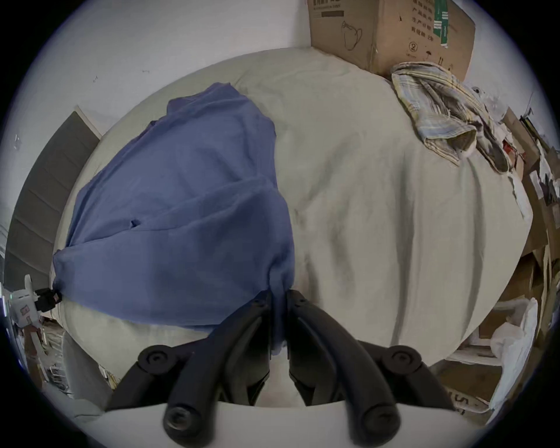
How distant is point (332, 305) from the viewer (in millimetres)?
105

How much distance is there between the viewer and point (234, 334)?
0.199 ft

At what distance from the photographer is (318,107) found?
0.683 feet

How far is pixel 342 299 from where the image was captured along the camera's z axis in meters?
0.106

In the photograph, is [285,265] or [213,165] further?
[213,165]

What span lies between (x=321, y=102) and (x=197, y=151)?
204mm

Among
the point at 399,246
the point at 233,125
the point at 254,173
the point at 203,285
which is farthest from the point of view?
the point at 233,125

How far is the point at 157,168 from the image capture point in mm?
190

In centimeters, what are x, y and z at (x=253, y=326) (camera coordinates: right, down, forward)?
(-1.3, 5.0, 7.0)

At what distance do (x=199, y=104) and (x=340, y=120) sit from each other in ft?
0.830

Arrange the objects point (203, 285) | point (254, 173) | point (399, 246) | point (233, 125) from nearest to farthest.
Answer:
point (399, 246) → point (203, 285) → point (254, 173) → point (233, 125)

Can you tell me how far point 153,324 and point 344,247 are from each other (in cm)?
20.9

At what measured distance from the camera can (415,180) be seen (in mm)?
136

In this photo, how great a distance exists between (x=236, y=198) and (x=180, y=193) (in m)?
0.078

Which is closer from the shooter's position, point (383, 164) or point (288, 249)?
point (288, 249)

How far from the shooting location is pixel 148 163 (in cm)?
19.7

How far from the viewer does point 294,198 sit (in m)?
0.145

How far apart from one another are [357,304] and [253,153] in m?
0.179

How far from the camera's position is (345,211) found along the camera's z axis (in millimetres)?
133

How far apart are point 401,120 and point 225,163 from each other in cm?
27.6

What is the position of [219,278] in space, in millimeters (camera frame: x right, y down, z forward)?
(-56, 49, 140)

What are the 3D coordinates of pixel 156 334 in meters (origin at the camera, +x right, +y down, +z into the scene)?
(-0.136, 0.121, 0.122)

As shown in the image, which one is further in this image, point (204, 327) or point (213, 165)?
point (213, 165)
